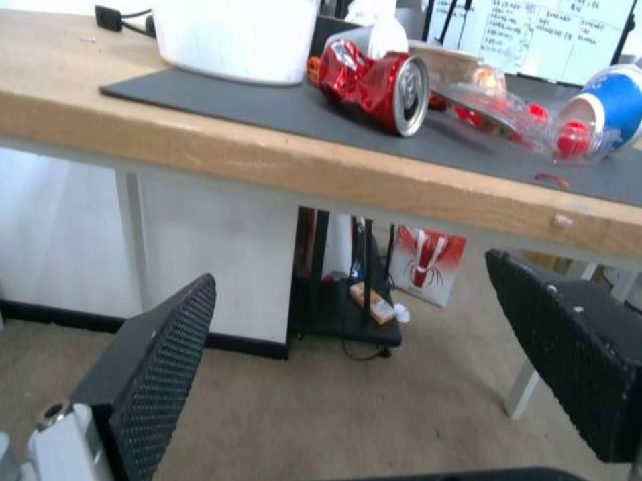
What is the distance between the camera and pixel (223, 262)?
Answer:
Approximately 39.2 inches.
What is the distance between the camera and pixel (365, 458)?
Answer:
Approximately 35.3 inches.
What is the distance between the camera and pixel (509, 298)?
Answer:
Approximately 4.2 inches.
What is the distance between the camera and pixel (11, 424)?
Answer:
Approximately 32.1 inches.
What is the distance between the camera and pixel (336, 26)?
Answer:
Approximately 25.8 inches.
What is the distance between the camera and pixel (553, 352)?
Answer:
Approximately 3.4 inches.
